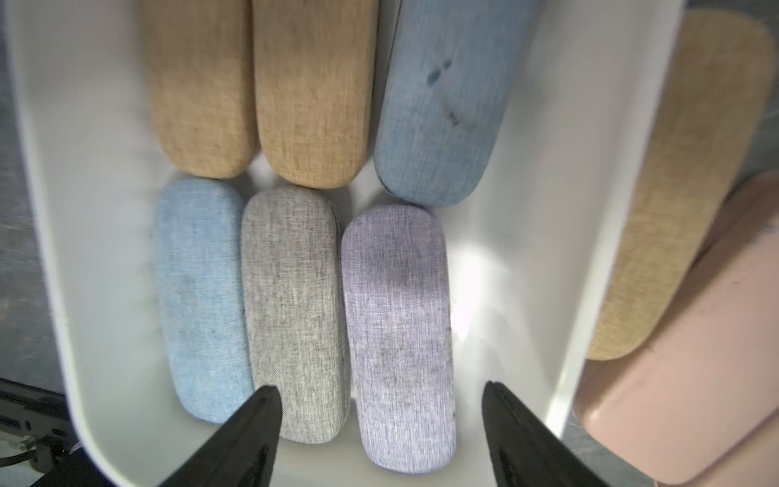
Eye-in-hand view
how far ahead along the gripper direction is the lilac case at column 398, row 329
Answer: 5.3 centimeters.
